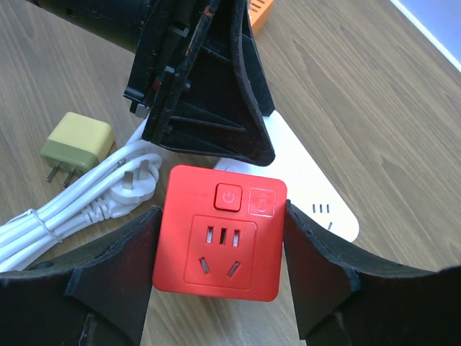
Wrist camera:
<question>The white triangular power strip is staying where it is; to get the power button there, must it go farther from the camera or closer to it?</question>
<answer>Farther.</answer>
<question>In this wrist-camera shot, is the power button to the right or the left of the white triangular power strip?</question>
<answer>Left.</answer>
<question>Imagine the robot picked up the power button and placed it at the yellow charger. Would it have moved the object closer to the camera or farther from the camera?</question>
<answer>Farther.</answer>
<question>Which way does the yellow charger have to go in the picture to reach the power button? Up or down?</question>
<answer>Down.</answer>
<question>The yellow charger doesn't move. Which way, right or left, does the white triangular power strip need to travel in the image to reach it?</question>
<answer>Left.</answer>
